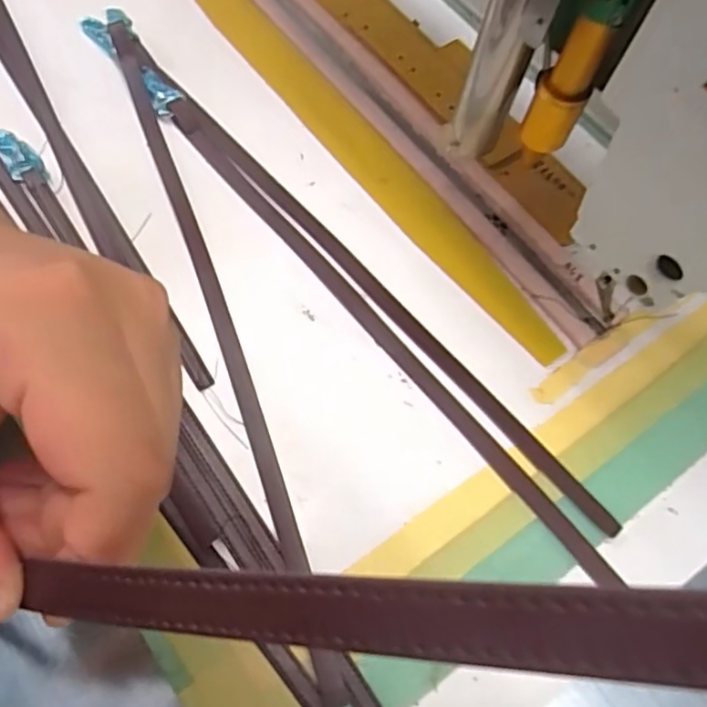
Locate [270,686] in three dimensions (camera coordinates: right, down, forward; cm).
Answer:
(-4.2, 17.0, 30.9)

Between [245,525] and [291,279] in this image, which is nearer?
[245,525]

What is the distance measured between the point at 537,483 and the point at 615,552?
0.182 feet

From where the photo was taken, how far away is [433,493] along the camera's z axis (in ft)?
1.20

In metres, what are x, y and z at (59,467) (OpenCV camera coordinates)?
(-0.063, 0.025, 0.130)

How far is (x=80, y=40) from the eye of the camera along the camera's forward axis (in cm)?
48.5

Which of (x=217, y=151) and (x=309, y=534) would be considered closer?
(x=309, y=534)

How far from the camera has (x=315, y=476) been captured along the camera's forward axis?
363 mm

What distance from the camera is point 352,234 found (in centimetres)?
43.4

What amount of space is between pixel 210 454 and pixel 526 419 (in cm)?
19.2

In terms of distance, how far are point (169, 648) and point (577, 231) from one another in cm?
30.5

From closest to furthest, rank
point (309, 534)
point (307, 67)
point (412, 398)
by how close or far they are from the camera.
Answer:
1. point (309, 534)
2. point (412, 398)
3. point (307, 67)

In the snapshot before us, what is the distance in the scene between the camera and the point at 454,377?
0.40 meters

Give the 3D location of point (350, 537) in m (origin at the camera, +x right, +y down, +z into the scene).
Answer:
(-0.002, 0.103, 0.345)

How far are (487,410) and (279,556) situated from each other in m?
0.15

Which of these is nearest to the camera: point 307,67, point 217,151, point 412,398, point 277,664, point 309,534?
point 277,664

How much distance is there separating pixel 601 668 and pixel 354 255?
362 mm

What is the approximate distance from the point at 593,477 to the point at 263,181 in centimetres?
29.0

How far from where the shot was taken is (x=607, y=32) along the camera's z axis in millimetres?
304

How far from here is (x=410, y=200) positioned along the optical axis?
45.2cm

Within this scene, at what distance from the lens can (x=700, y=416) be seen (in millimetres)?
401

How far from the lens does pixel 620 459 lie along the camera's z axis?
1.257ft

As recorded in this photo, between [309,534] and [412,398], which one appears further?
[412,398]
